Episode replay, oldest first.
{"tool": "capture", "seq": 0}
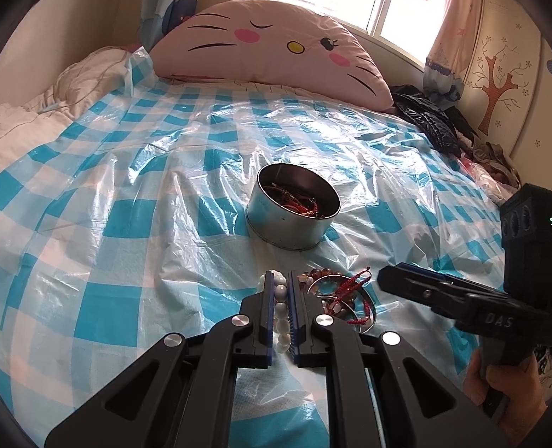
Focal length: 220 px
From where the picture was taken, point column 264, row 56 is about 65.4 centimeters away.
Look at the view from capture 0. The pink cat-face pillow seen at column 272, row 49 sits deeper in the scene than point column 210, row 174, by 36.9 centimeters.
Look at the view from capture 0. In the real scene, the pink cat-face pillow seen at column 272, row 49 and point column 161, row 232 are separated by 81.8 centimeters, point to point.
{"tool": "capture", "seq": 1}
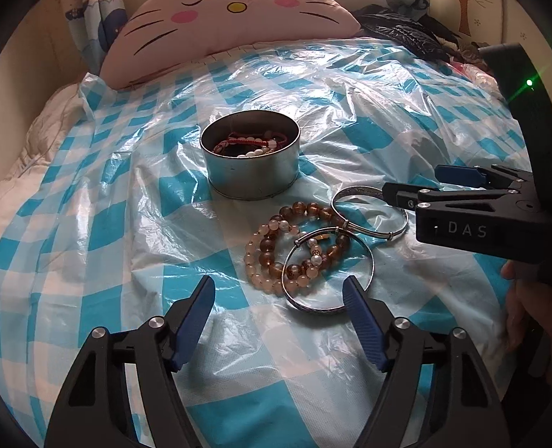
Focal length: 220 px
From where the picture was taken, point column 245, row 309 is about 13.0 centimeters away.
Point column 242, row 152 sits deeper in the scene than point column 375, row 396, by 15.0 centimeters.
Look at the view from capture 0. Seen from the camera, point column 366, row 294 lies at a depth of 18.9 centimeters.
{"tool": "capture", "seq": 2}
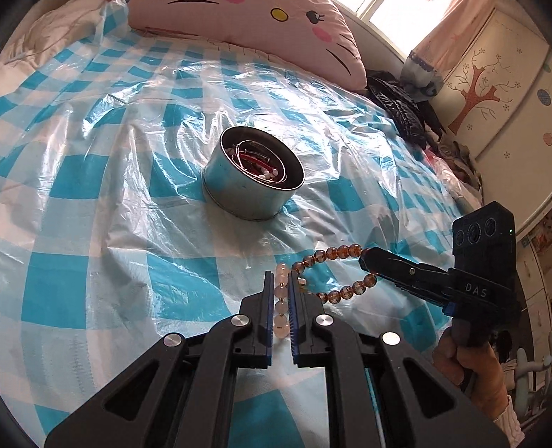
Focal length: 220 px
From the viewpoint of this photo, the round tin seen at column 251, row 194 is 19.2 centimeters away.
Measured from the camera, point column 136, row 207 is 15.1 centimeters away.
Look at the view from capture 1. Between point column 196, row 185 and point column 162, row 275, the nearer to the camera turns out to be point column 162, row 275.
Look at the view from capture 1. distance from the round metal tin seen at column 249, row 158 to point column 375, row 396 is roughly 18.3 centimeters
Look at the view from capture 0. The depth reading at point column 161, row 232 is 19.5 centimeters.
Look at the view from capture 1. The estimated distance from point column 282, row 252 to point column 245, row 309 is 5.4 centimeters.
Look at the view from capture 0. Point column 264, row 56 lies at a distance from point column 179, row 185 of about 73.3 centimeters.
